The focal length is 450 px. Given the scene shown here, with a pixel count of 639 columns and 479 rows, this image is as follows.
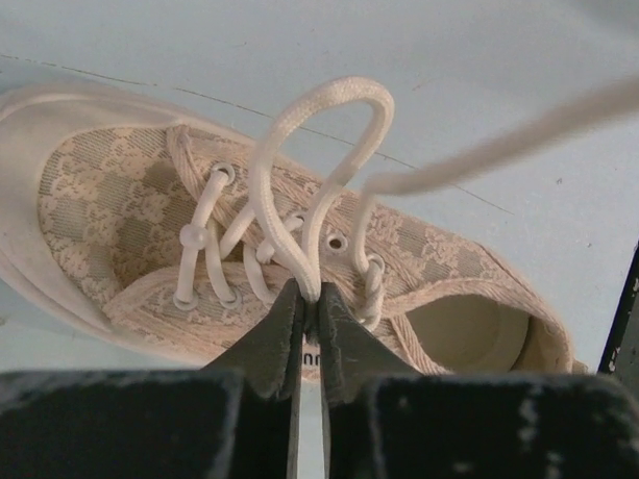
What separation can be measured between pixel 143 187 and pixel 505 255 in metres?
0.194

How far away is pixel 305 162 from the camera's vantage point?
21.9 centimetres

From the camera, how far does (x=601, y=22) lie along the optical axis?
0.855ft

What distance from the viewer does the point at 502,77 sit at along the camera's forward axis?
0.805 feet

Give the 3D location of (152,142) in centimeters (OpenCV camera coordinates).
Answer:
(-5.9, -3.4, 15.8)

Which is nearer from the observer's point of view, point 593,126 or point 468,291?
point 468,291

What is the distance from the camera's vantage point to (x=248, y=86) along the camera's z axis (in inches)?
8.24

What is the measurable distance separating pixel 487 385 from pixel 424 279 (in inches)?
5.12

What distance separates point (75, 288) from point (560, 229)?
0.827 ft

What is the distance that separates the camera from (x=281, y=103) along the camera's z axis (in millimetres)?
214

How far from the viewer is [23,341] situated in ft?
0.628

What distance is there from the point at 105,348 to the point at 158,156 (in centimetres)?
9.6

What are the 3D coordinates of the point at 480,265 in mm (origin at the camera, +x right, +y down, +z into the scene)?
(62, 10, 173)

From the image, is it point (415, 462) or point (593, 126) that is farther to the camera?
point (593, 126)

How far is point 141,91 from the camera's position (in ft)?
0.646

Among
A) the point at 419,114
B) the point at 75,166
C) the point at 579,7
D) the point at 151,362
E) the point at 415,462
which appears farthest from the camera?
the point at 579,7

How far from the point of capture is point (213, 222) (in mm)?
159

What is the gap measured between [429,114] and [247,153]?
0.375ft

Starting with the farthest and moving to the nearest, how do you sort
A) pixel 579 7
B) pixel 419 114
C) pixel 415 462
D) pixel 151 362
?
pixel 579 7
pixel 419 114
pixel 151 362
pixel 415 462

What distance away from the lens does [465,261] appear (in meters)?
0.171

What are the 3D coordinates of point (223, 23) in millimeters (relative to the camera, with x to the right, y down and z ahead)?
(-44, -99, 204)

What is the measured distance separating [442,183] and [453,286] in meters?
0.091

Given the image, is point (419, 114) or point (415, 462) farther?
point (419, 114)
